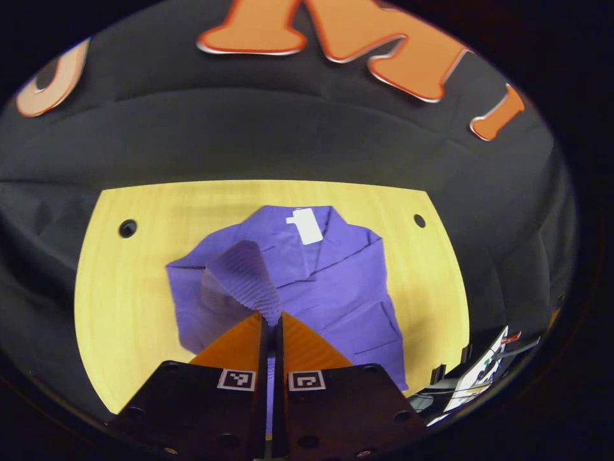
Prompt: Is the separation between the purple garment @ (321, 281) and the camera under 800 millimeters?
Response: yes

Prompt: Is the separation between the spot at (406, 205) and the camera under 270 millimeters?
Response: no

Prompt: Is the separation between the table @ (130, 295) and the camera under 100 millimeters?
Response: no

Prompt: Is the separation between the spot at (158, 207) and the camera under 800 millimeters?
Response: yes

